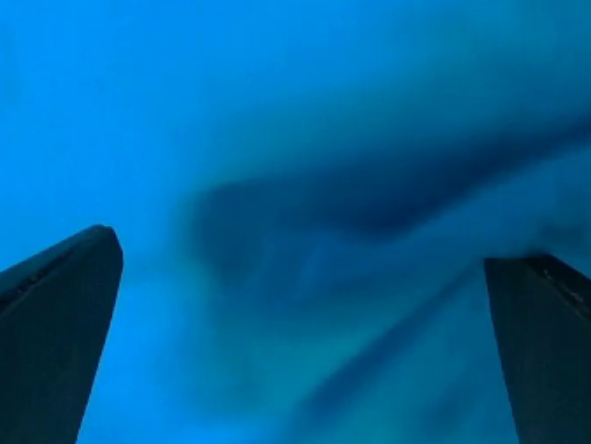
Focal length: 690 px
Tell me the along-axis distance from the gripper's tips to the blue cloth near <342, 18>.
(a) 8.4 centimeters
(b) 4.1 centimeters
b

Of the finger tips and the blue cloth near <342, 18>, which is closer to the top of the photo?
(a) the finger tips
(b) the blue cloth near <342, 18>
b

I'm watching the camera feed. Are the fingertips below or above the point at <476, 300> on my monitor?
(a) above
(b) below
a

